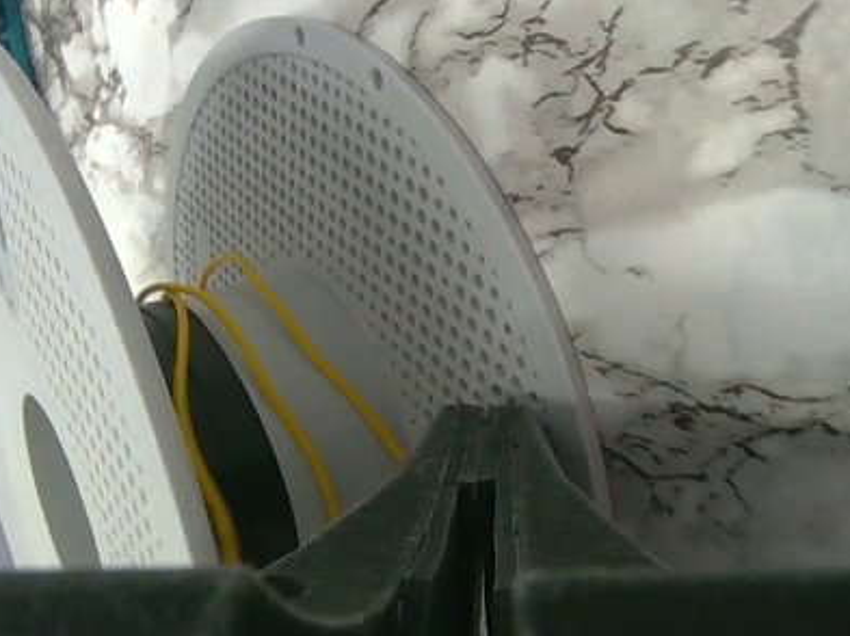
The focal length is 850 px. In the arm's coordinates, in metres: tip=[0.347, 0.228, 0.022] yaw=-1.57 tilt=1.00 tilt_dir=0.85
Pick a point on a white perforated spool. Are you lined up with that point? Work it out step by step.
White perforated spool: pixel (46, 329)
Spot straight below the gripper: (490, 426)
Gap right in the picture ~ -0.038 m
Gap up in the picture ~ 0.021 m
Picture right, in the arm's axes = (cos(yaw), sin(yaw)) = (cos(-1.57), sin(-1.57)) = (0.001, -1.000)
Picture up, in the arm's axes = (-sin(yaw), cos(yaw)) = (1.000, 0.001)
Move = gap right * picture right + gap up * picture up = -0.038 * (0.001, -1.000) + 0.021 * (1.000, 0.001) = (0.021, 0.038) m
New position = tip + move = (0.347, 0.228) + (0.021, 0.038) = (0.368, 0.266) m
Distance to move = sqrt(0.021**2 + 0.038**2) = 0.043 m
Lined up (within 0.02 m)? 0.043 >= 0.02, so no
